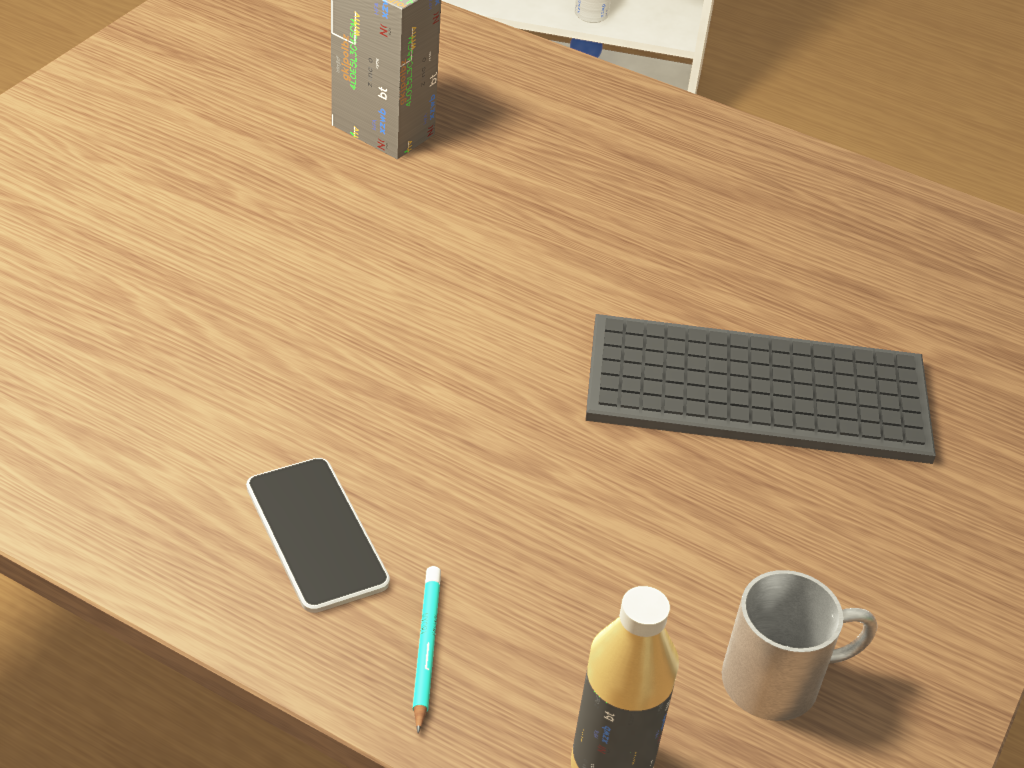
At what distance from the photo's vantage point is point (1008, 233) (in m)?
1.599

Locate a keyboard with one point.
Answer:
[760,388]

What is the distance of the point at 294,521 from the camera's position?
1.240m

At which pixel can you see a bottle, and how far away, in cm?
[627,686], 100.2 cm

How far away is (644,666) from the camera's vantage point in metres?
0.997

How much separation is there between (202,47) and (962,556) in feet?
3.239

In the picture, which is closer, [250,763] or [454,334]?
[454,334]

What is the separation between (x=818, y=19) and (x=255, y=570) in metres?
2.566

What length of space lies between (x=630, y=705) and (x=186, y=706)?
3.828 feet

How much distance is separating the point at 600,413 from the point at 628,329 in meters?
0.110

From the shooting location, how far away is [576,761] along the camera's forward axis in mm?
1090

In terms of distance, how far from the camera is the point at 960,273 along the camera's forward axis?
1546 mm

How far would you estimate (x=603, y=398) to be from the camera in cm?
135.5

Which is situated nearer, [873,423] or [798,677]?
[798,677]

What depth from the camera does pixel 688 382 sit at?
1378mm

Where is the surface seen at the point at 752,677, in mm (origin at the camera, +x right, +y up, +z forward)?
(173, -211, 1126)

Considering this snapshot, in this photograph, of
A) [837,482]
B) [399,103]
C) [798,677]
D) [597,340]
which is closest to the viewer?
[798,677]

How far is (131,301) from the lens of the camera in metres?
1.424

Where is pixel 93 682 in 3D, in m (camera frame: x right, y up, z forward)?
(-0.550, -0.392, 2.060)
